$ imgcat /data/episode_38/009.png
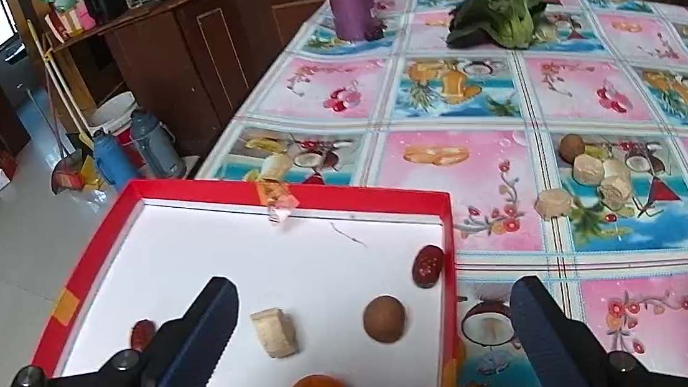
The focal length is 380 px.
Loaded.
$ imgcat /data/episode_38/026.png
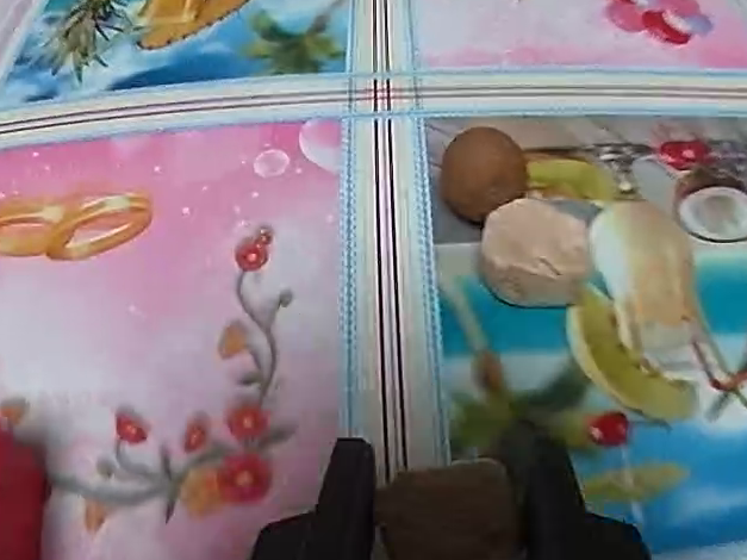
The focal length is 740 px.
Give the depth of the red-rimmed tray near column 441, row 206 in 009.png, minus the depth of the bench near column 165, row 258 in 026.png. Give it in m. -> 0.072 m.
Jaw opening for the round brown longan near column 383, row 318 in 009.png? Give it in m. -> 0.024 m.
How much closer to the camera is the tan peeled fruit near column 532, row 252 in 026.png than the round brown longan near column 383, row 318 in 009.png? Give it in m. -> 0.029 m.
